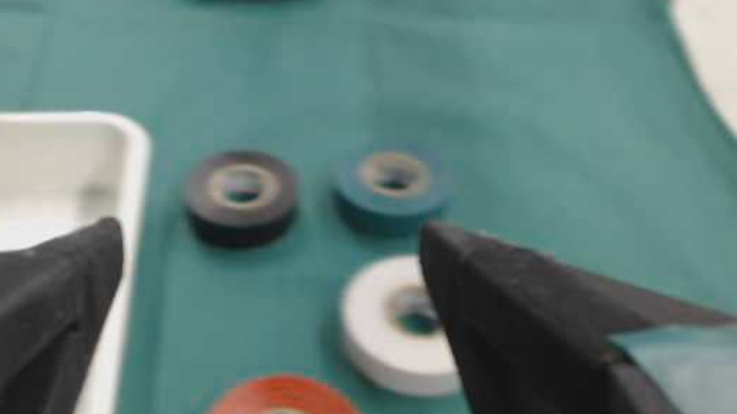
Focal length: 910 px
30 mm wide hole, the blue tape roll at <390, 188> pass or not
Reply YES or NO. NO
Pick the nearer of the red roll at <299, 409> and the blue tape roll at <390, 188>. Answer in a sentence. The red roll at <299, 409> and the blue tape roll at <390, 188> differ in depth, and the closer of them is the red roll.
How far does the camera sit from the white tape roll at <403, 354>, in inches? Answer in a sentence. The range from the camera to the white tape roll at <403, 354> is 17.1 in.
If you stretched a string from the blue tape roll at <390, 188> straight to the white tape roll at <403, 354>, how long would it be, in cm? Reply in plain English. Straight-line distance, the blue tape roll at <390, 188> to the white tape roll at <403, 354>: 13.3 cm.
